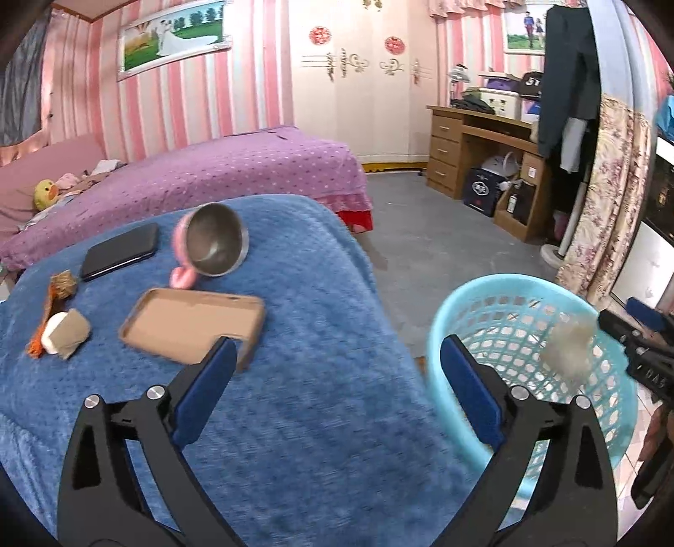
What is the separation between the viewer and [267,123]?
2.477 m

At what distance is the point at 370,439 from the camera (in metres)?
0.129

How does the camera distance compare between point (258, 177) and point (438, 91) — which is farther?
point (438, 91)

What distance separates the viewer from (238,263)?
27.5cm

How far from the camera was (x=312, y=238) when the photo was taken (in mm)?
325

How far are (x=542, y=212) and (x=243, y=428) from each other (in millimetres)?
1809

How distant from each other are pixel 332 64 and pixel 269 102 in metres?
0.876

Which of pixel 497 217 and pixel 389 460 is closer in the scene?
pixel 389 460

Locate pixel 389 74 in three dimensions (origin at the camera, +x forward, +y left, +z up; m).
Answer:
(2.006, -0.512, 1.899)

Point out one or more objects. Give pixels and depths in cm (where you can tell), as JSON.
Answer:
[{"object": "metal cup", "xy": [215, 244], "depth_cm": 29.7}, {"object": "paper-wrapped scrap", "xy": [65, 337]}, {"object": "blue blanket", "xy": [295, 421], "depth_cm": 14.1}, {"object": "floral curtain", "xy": [607, 211]}, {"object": "basket", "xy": [506, 281], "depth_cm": 25.4}, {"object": "purple bed", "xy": [211, 181], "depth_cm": 85.2}]

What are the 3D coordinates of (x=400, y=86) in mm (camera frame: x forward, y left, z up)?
(2107, -644, 1825)

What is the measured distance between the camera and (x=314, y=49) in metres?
1.691

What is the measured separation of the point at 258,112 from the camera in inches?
93.65

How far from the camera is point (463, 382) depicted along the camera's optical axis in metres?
0.083

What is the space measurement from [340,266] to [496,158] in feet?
6.443

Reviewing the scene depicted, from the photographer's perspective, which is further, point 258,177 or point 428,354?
point 258,177

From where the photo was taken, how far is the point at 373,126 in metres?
2.279

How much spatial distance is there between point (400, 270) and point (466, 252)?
0.429 m
